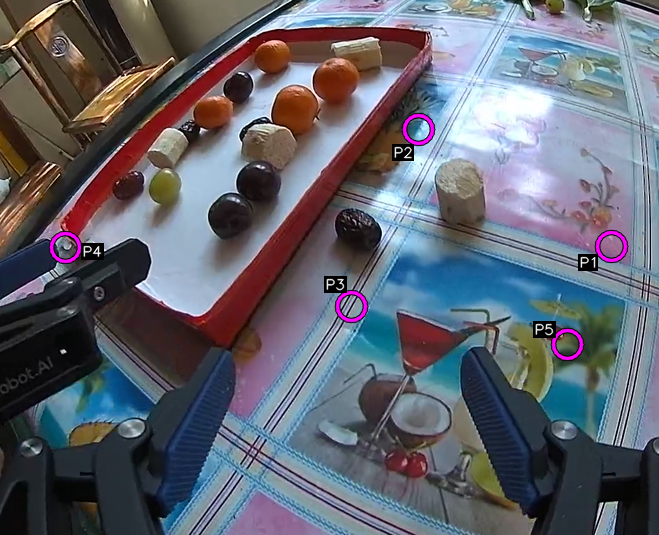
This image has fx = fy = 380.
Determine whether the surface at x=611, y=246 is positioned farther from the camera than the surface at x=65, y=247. No
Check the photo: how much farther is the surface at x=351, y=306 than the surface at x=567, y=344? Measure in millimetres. 39 millimetres
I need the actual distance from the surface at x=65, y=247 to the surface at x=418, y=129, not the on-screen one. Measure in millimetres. 310 millimetres
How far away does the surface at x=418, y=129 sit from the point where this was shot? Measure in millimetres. 245 millimetres
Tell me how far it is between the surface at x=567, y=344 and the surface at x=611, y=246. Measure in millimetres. 65 millimetres
